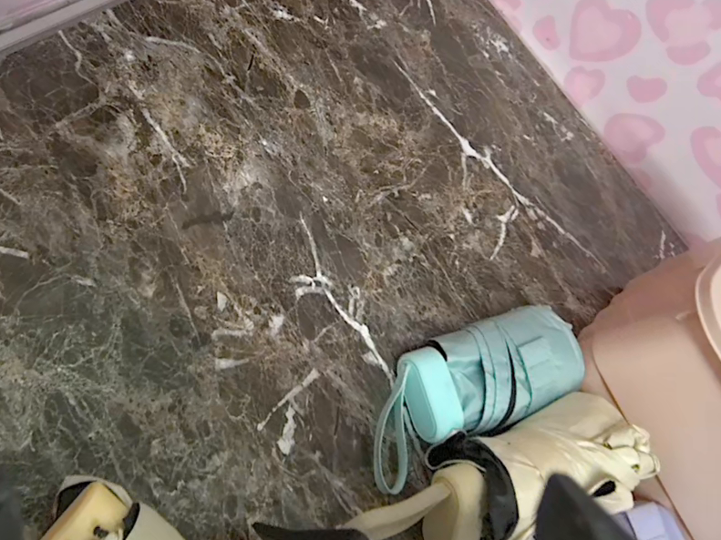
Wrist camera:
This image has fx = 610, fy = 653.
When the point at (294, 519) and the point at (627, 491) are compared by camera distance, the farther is the point at (627, 491).
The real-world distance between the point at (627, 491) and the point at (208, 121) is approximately 357mm.
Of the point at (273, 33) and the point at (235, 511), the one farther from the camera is the point at (273, 33).
